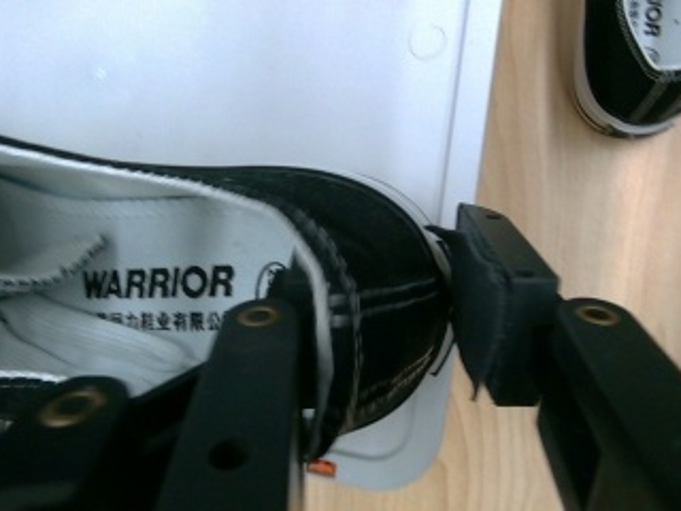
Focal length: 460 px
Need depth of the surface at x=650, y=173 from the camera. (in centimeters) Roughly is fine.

27 cm, roughly.

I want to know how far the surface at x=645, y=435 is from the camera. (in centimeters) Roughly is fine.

About 5 cm.

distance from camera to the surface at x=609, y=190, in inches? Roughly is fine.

Approximately 11 in.

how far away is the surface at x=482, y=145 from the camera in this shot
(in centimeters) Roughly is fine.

Approximately 13 cm.

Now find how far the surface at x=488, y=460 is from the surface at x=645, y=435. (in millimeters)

Around 283 mm, point to point.

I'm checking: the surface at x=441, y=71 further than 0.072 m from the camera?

Yes

